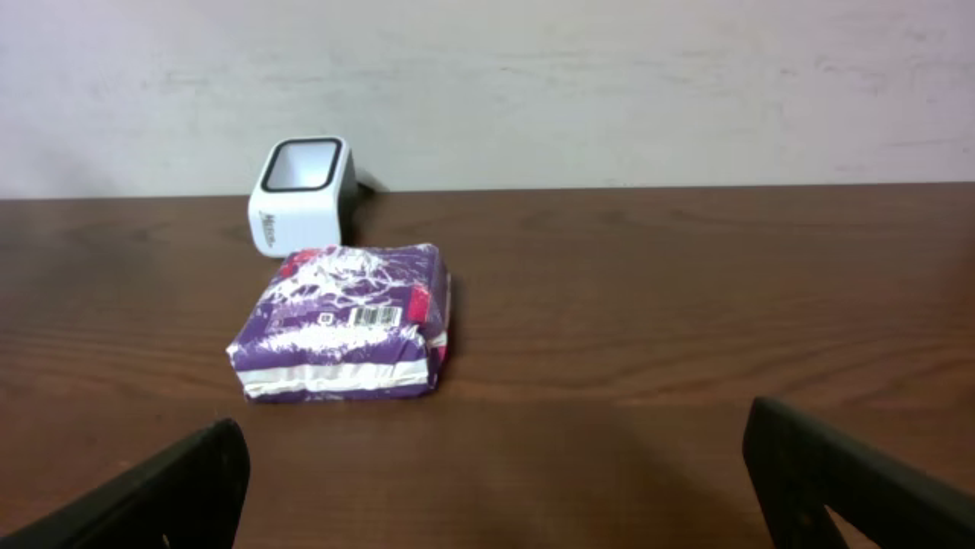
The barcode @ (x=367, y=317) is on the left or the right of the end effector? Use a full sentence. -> Relative to my fingers, the barcode @ (x=367, y=317) is on my left.
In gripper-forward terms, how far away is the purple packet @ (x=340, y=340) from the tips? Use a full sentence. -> The purple packet @ (x=340, y=340) lies ahead of the gripper tips, along the gripper axis, by 18.3 centimeters.
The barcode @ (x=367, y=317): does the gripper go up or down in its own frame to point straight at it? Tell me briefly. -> The gripper should go down.
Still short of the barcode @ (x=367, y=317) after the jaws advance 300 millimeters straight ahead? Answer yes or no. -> no
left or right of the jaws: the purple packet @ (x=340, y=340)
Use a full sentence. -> To bring the tool in line with the purple packet @ (x=340, y=340), nudge it left.
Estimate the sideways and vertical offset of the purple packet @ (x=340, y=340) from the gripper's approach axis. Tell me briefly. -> Shift 8.8 centimeters to the left and 9.1 centimeters down.
